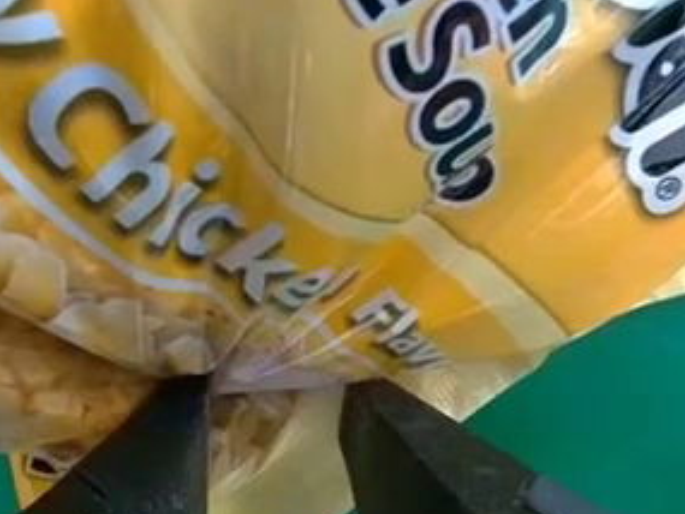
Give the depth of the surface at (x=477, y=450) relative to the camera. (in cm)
Around 8.4 cm.

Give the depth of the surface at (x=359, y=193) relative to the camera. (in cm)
Around 7.7 cm.

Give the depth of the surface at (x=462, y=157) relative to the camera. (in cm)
Around 7.8 cm.

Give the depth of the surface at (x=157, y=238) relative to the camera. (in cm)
Around 7.7 cm.

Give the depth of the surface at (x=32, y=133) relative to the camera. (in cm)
Around 6.7 cm.

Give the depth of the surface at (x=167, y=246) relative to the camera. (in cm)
Around 7.7 cm.

